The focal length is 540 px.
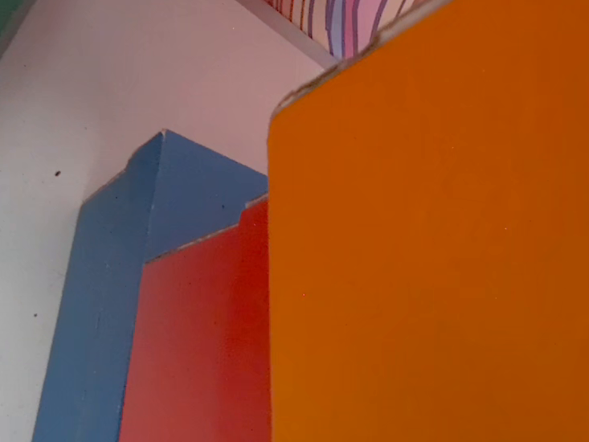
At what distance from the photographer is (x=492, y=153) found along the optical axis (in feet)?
0.281

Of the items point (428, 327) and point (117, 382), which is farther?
point (117, 382)

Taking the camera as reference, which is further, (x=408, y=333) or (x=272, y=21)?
(x=272, y=21)

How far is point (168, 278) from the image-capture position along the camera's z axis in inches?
8.11

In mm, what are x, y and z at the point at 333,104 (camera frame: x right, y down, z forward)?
(8, -22, 115)

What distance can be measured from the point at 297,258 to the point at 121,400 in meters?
0.135

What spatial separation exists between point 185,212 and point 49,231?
120mm

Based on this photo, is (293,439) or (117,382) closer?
(293,439)

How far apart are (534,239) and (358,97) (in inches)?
1.80

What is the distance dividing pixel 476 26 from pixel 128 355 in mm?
178

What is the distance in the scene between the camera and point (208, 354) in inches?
6.76

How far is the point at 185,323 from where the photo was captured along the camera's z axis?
188 millimetres

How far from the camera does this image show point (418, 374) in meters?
0.088

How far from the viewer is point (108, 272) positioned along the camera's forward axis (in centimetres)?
26.1

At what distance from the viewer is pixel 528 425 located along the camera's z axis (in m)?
0.074

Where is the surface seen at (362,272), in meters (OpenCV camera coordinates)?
(0.013, 0.009, 0.100)

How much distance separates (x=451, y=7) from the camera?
97 mm

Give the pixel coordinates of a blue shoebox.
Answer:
(75, 434)
